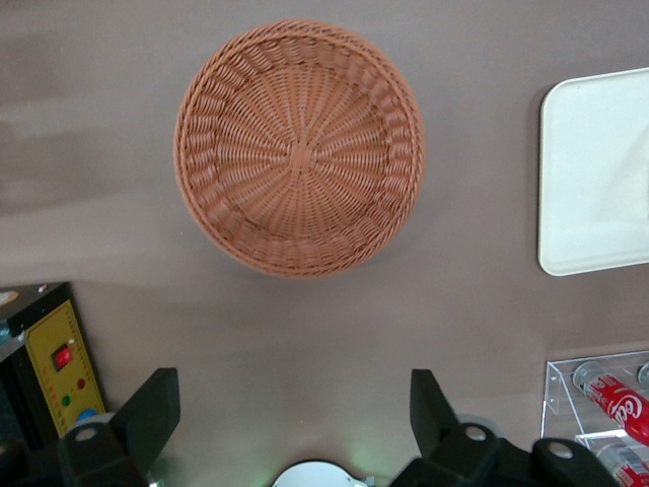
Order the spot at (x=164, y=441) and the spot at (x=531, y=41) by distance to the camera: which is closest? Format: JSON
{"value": "spot at (x=164, y=441)"}
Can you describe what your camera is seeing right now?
I see a grey surface from above with a round woven basket, a white tray, a clear container holding red-labelled bottles, a black and yellow control box, and dark gripper fingers at the bottom edge.
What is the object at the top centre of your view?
It is a round, shallow wicker basket.
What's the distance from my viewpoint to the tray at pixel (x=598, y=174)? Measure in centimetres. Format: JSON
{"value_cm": 53.1}
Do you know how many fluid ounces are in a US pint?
There are 16 US fluid ounces in a US pint.
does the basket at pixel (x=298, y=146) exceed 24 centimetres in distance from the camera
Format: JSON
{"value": true}
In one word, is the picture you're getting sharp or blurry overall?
Sharp
